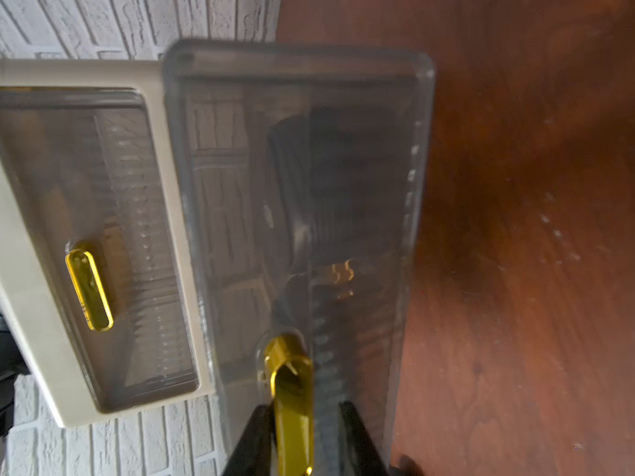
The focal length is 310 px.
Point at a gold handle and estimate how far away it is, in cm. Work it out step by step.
Location: (299, 454)
Endpoints: (273, 412), (312, 407)
Apparent span = sqrt((312 - 273)**2 + (412 - 407)**2) = 39 px
Actual span ~ 1.2 cm
Depth = focal length * actual span / apparent span = 310 * 1.2 / 39 = 9.5 cm
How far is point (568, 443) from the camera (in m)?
0.133
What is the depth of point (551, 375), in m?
0.136
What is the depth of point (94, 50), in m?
0.506
